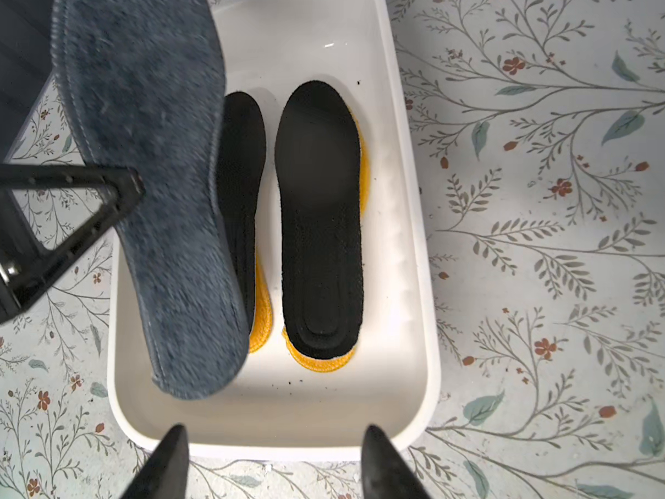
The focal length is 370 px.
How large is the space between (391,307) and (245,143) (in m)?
0.19

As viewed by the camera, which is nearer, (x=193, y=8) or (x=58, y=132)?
(x=193, y=8)

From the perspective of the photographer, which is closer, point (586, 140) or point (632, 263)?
point (632, 263)

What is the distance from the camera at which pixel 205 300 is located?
0.22 m

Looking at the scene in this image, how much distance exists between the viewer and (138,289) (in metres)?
0.19

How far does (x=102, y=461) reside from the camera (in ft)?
1.10

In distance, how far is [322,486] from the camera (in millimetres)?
299

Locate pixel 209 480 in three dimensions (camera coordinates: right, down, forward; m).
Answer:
(-0.108, 0.186, 0.315)

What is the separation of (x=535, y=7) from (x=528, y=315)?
0.24 meters

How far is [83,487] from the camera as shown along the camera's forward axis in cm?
33.3

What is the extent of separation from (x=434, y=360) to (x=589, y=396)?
12.5 cm

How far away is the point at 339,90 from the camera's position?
0.36 metres

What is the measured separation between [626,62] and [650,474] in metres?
0.27

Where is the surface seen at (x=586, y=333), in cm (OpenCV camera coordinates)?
(17.3, 5.4, 28.9)

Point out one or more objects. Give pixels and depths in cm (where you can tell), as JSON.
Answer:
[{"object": "fuzzy grey-blue insole", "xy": [144, 142], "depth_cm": 18.5}, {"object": "white storage box", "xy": [411, 232]}]

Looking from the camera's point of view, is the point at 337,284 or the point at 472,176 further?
the point at 472,176

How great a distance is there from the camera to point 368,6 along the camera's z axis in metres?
0.30

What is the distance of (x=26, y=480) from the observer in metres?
0.34
